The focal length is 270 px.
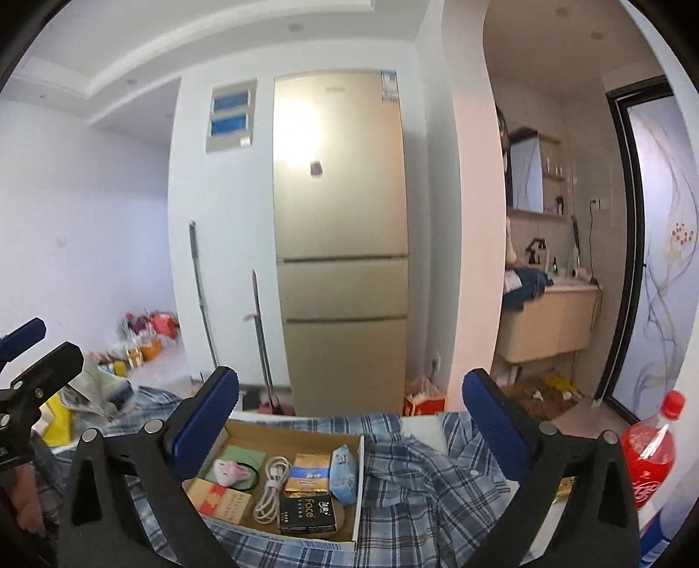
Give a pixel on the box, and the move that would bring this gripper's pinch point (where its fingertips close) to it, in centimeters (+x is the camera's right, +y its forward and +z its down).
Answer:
(356,481), offset (1.0, 15.8, 21.1)

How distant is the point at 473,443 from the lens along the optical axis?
13.18 inches

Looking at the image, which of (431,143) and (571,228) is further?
(571,228)

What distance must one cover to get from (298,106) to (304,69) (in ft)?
2.57

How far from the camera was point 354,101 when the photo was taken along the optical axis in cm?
88.5

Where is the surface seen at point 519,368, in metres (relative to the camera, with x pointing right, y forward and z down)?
(1.273, 1.642, 0.570)

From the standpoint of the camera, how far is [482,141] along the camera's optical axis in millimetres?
975

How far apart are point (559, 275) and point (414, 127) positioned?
1404mm

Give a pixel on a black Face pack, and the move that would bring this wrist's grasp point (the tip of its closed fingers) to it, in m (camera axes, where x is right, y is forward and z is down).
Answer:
(308, 514), offset (-0.045, 0.094, 0.213)

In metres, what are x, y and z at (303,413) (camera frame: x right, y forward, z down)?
(-0.215, 1.200, 0.592)

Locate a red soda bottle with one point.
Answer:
[651,450]

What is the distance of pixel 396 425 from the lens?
0.44m

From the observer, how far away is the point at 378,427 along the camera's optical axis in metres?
0.44

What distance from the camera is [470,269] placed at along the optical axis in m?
1.11

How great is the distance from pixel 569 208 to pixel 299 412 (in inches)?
87.47

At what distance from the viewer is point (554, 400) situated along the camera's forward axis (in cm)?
132.8

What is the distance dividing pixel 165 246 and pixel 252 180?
7.569ft

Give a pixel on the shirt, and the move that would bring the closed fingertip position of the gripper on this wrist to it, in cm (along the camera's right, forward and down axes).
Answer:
[420,481], offset (9.8, 16.4, 22.4)

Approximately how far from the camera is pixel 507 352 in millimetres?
1241

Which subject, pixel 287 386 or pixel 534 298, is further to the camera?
pixel 287 386
